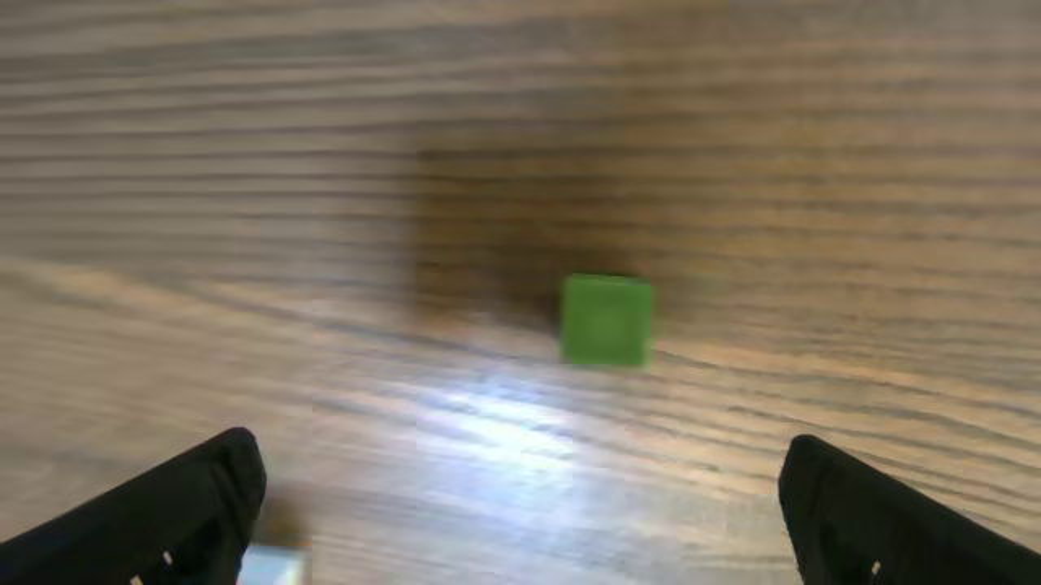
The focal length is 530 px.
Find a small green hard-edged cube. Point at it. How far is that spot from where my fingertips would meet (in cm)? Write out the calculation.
Where the fingertips would meet: at (519, 461), depth ≈ 9.9 cm
Small green hard-edged cube: at (609, 301), depth ≈ 16.7 cm
Forward = object depth - fingertip depth = 16.7 - 9.9 = 6.8 cm
Right of the fingertips ≈ 2.8 cm
Down from the fingertips ≈ -2.9 cm
Straight-line distance = sqrt(forward^2 + right^2 + down^2) = sqrt(6.8^2 + 2.8^2 + (-2.9)^2) = 7.9 cm
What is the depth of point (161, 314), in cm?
20.7
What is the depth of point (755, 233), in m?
0.19
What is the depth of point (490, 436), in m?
0.20
